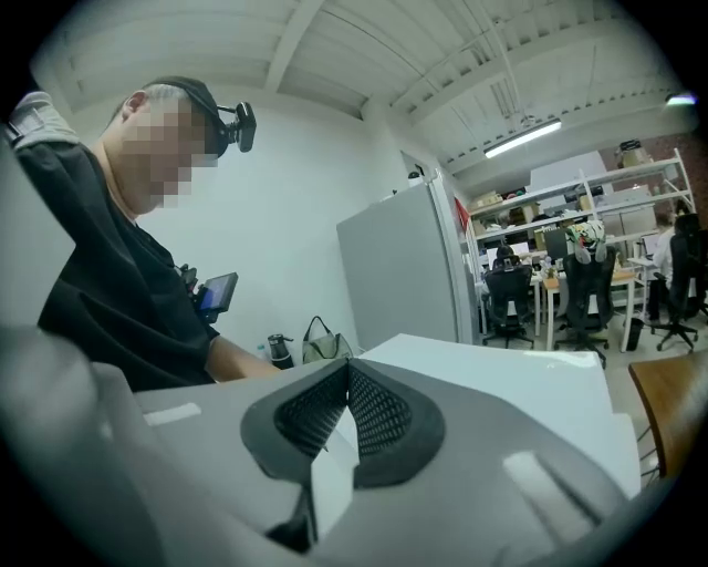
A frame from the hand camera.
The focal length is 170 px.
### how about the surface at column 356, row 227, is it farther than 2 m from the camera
Nope.

